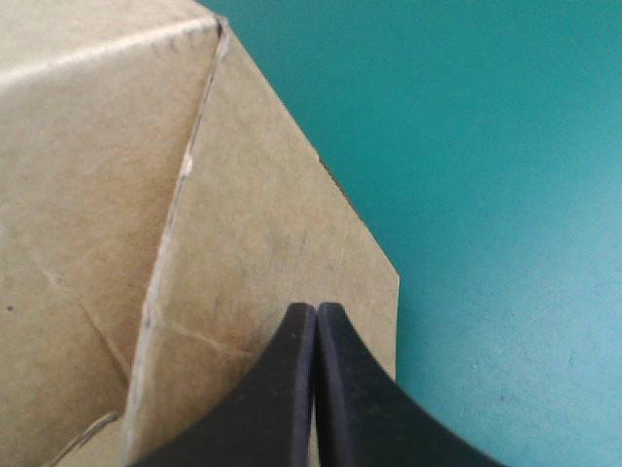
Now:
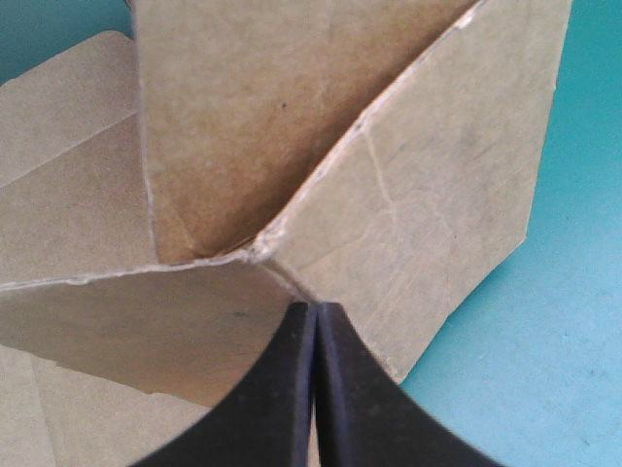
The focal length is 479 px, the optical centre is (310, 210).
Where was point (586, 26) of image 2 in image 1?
[477, 39]
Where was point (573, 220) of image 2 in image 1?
[476, 245]
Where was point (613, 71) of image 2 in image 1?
[505, 81]
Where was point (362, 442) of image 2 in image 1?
on the gripper
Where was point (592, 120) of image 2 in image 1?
[487, 137]
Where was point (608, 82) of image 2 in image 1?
[501, 94]
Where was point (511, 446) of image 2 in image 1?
out of view
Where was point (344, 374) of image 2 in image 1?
on the gripper
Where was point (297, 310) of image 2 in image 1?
on the gripper
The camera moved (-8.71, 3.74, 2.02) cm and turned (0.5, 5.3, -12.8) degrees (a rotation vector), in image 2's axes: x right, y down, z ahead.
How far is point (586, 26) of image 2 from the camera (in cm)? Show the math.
In image 1: (477, 39)
Lens distortion: small
With the camera's turn undone = (477, 39) rotated by (-0.5, -5.3, 12.8) degrees = (460, 84)
Disparity in x = 460 - 586 = -126 px
Pixels from centre = 460 - 310 = 150 px
Depth = (focal length * move right - pixels from centre * move ahead) / disparity = (479 * (-8.71) - 150 * 2.02) / (-126) = (-4172.09 - 303) / (-126) = -4475.09 / (-126) = 35.5 cm
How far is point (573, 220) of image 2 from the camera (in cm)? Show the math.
In image 1: (476, 245)
Lens distortion: small
With the camera's turn undone = (476, 245) rotated by (-0.5, -5.3, 12.8) degrees = (416, 278)
Disparity in x = 416 - 573 = -157 px
Pixels from centre = 416 - 310 = 106 px
Depth = (focal length * move right - pixels from centre * move ahead) / disparity = (479 * (-8.71) - 106 * 2.02) / (-157) = (-4172.09 - 214.12) / (-157) = -4386.21 / (-157) = 27.9 cm
